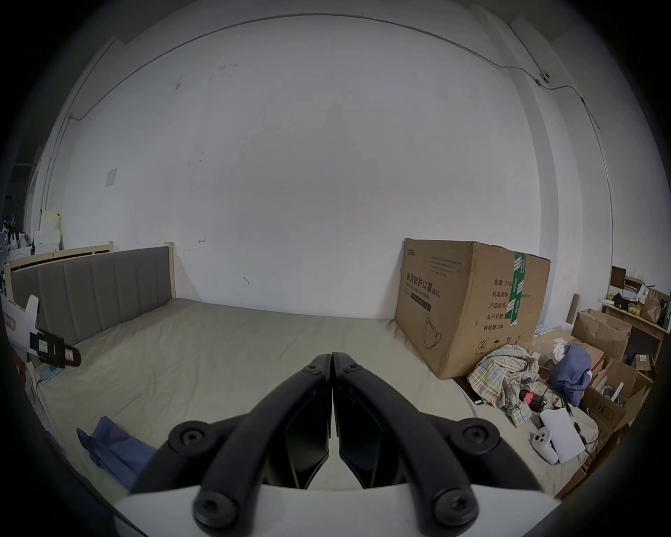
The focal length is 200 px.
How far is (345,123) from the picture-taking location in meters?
1.004

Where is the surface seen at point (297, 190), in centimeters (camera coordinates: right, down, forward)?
(-21.9, -44.8, 106.1)

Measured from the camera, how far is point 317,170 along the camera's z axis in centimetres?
104.7

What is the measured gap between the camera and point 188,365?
1.659 ft

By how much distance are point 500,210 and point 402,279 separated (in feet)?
3.132

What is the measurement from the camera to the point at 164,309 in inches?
33.89

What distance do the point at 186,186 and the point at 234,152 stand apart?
0.412 metres

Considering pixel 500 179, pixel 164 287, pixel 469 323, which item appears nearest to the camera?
pixel 469 323

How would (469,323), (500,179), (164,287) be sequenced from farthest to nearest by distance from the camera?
(500,179), (164,287), (469,323)

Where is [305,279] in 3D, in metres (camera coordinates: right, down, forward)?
(-0.176, 0.060, 1.139)

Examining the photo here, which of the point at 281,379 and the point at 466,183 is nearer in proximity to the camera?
the point at 281,379

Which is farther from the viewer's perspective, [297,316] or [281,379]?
[297,316]

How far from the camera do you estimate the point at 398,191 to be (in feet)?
3.531

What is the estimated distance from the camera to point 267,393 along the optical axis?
0.483 m

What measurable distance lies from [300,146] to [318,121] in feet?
0.684

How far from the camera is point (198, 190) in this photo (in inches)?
40.50

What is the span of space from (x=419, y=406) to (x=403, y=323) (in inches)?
23.69

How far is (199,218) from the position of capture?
105.8 cm

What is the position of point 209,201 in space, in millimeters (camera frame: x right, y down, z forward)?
(-793, -428, 1045)

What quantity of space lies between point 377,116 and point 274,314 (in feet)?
4.492

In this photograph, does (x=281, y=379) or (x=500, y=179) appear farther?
(x=500, y=179)

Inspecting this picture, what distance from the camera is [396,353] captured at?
0.780 meters

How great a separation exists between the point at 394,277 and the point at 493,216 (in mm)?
893
